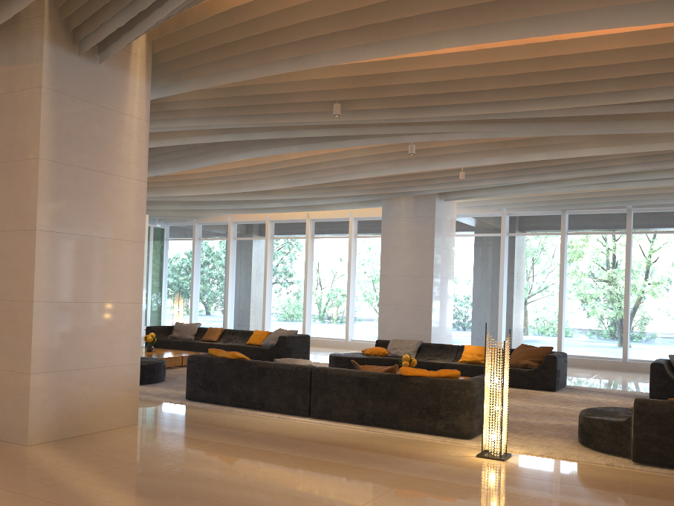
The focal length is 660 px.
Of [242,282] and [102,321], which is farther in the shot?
[242,282]

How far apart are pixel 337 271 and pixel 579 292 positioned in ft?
20.9

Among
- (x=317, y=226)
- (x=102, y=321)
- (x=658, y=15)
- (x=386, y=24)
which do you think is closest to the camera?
(x=658, y=15)

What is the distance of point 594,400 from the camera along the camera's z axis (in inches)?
367

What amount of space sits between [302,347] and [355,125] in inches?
229

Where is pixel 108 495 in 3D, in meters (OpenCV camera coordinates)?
(-1.54, 1.63, 4.37)

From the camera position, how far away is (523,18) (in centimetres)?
536

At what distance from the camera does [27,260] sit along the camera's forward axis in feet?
19.2

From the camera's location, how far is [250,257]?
19.5 meters

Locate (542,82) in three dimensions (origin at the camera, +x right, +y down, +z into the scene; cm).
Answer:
(214, -177, 694)

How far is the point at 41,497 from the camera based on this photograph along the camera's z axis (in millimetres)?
4302

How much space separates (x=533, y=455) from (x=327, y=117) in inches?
178

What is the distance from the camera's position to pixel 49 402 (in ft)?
19.3

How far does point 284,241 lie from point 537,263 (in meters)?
7.21

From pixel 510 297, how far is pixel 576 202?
8.85ft

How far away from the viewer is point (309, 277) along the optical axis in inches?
721

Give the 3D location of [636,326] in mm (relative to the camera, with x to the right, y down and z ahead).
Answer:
(6509, 1589, 14116)

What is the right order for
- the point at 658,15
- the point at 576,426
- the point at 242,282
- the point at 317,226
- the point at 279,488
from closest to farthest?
the point at 279,488, the point at 658,15, the point at 576,426, the point at 317,226, the point at 242,282

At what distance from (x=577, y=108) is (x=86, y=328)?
18.7ft

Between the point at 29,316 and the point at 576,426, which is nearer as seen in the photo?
the point at 29,316

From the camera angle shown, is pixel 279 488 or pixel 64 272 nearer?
pixel 279 488

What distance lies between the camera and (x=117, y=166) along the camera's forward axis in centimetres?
660

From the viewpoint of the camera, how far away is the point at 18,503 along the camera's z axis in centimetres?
417
